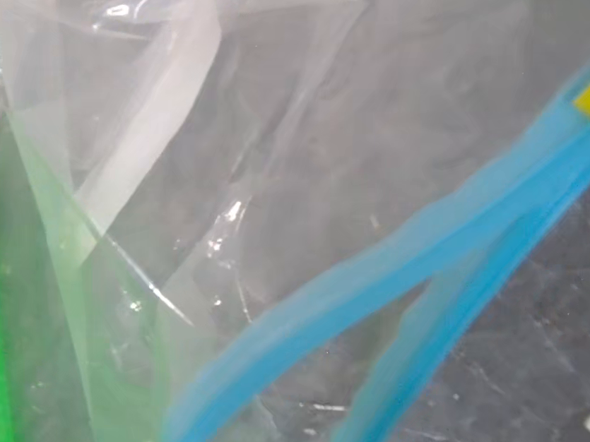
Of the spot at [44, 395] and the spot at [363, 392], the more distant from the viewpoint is the spot at [44, 395].
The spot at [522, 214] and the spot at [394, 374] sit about 6.6 cm from each other.
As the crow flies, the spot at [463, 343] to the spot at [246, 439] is 8.7 cm.
